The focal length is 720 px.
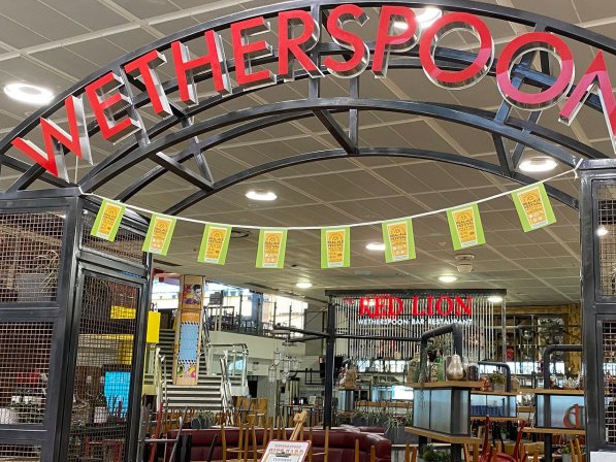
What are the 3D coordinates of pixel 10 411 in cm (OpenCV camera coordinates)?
(-145, 89, 367)

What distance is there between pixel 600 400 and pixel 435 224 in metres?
7.33

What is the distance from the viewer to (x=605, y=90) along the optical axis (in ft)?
9.52

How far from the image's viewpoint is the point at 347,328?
15929 mm

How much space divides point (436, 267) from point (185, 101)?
9981 millimetres

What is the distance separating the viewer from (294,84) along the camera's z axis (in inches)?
226

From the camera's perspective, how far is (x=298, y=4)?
3431 millimetres

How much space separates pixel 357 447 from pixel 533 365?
12.1 meters

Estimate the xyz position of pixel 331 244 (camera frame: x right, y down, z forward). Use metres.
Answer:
(0.13, 0.08, 4.00)

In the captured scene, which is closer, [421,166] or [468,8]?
[468,8]

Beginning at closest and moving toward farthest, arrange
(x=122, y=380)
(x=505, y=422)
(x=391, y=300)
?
1. (x=122, y=380)
2. (x=505, y=422)
3. (x=391, y=300)

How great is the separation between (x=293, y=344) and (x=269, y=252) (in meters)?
17.3

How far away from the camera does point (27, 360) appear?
371 cm

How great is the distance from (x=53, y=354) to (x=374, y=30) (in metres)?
2.78

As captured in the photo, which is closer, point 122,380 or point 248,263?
point 122,380

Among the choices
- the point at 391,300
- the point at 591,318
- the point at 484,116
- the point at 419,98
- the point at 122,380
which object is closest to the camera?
the point at 591,318

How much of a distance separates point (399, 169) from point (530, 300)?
10.7 m

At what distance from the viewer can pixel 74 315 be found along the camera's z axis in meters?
3.66

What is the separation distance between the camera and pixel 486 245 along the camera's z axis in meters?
11.1

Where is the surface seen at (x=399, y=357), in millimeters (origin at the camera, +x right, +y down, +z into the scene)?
(1970, 2710, 15293)

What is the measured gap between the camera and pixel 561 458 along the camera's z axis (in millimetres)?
9937

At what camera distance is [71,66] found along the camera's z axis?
5626 mm

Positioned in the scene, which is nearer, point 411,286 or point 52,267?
point 52,267
